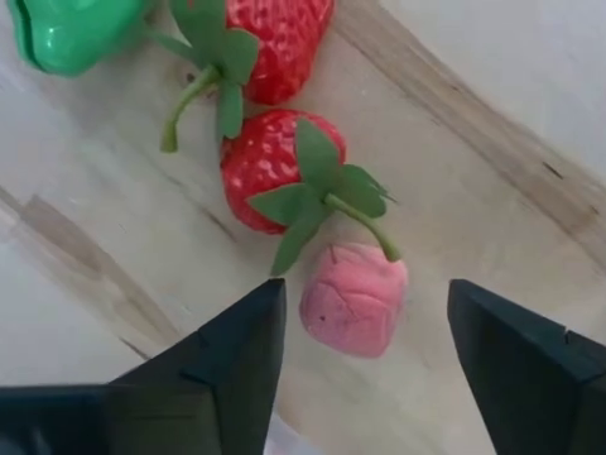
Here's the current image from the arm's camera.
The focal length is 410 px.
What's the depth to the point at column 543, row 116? 10.4 cm
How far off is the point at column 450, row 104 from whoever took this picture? 10.8 cm
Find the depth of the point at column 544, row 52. 10.0 cm
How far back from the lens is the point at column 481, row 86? 10.5 cm
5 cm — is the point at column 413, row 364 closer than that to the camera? no
